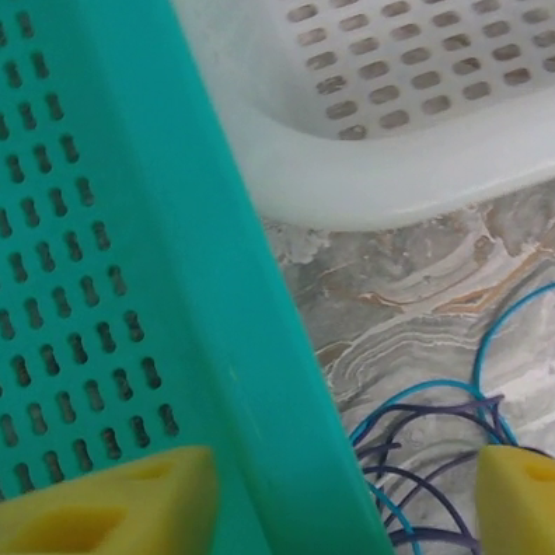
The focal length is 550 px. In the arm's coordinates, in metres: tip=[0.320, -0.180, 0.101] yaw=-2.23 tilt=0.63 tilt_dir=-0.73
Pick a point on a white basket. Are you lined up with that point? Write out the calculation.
White basket: at (401, 79)
Where the gripper would land, going straight down: (331, 426)
Gap right in the image ≈ 0.023 m
Gap up in the image ≈ 0.117 m
Image right, in the arm's axes = (cos(yaw), sin(yaw)) = (cos(-2.23), sin(-2.23)) = (-0.612, -0.790)
Image up, in the arm's axes = (-sin(yaw), cos(yaw)) = (0.790, -0.612)
Move = gap right × image right + gap up × image up = 0.023 × (-0.612, -0.790) + 0.117 × (0.790, -0.612) = (0.078, -0.090) m
Goal = tip + move = (0.320, -0.180) + (0.078, -0.090) = (0.398, -0.270) m
Length of the move = √(0.078² + (-0.090)²) = 0.119 m
Lined up (within 0.02 m)? 0.119 ≥ 0.02, so no
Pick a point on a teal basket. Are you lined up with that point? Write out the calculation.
Teal basket: at (88, 314)
Where the gripper would land, going straight down: (331, 426)
Gap right in the image ≈ -0.076 m
Gap up in the image ≈ 0.035 m
Image right, in the arm's axes = (cos(yaw), sin(yaw)) = (cos(-2.23), sin(-2.23)) = (-0.612, -0.790)
Image up, in the arm's axes = (-sin(yaw), cos(yaw)) = (0.790, -0.612)
Move = gap right × image right + gap up × image up = -0.076 × (-0.612, -0.790) + 0.035 × (0.790, -0.612) = (0.074, 0.039) m
Goal = tip + move = (0.320, -0.180) + (0.074, 0.039) = (0.394, -0.141) m
Length of the move = √(0.074² + 0.039²) = 0.084 m
Lined up (within 0.02 m)? 0.084 ≥ 0.02, so no
